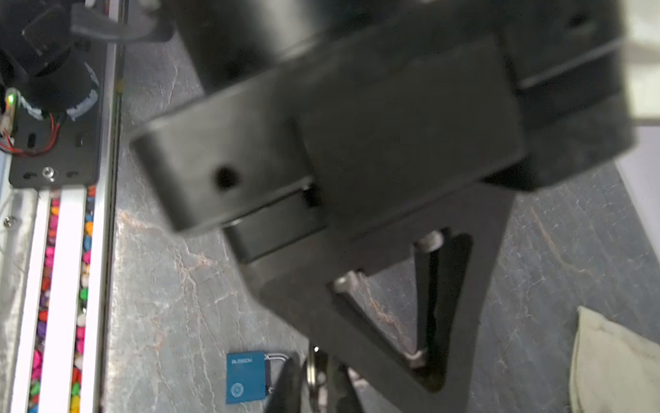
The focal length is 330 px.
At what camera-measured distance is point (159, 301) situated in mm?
304

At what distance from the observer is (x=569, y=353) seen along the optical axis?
412 mm

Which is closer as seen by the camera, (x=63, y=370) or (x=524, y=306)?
(x=63, y=370)

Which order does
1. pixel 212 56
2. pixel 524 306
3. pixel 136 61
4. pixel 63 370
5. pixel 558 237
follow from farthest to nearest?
pixel 558 237 > pixel 524 306 > pixel 136 61 > pixel 63 370 > pixel 212 56

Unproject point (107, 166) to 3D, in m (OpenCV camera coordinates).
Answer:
(-0.232, -0.040, 0.325)

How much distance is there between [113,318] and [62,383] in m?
0.058

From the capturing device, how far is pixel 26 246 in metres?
0.285

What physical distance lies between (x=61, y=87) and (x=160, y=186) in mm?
344

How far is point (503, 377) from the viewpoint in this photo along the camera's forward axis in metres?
0.379

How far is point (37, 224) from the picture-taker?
0.294 m

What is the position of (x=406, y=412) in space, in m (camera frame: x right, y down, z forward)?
(0.023, 0.057, 0.101)

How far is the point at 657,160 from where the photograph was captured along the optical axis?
519 millimetres

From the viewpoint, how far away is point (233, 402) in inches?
11.28

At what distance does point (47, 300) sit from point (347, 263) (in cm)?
33.8

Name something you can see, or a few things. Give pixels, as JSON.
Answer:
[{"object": "metal ring", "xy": [313, 383]}]

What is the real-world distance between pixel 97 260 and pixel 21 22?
191 millimetres

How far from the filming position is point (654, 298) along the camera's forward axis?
47.6 cm

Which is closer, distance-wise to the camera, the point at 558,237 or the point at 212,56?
the point at 212,56
